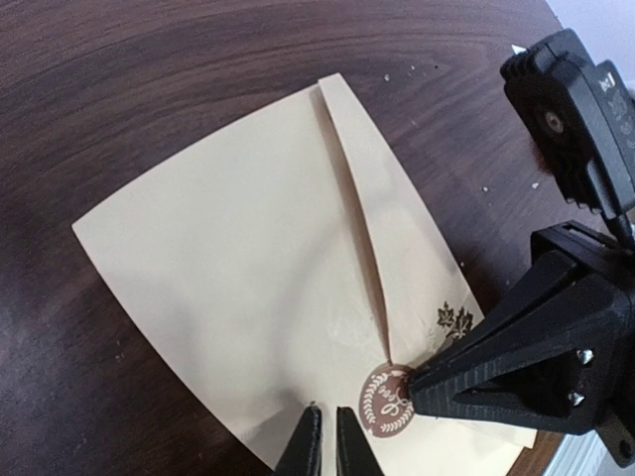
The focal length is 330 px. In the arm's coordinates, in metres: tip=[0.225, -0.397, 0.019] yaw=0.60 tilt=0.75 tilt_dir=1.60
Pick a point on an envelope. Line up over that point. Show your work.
Envelope: at (279, 258)
Where the gripper would land: (314, 411)
Gap right in the picture ≈ -0.014 m
Gap up in the picture ≈ 0.051 m
Picture right, in the arm's axes = (cos(yaw), sin(yaw)) = (cos(0.60), sin(0.60)) = (0.825, 0.565)
Picture up, in the arm's axes = (-sin(yaw), cos(yaw)) = (-0.565, 0.825)
Move = gap right × picture right + gap up × picture up = -0.014 × (0.825, 0.565) + 0.051 × (-0.565, 0.825) = (-0.040, 0.034) m
Target = tip + move = (0.225, -0.397) + (-0.040, 0.034) = (0.185, -0.363) m
Length of the move = √((-0.040)² + 0.034²) = 0.052 m
Lined up already (within 0.02 m)? 0.052 ≥ 0.02, so no
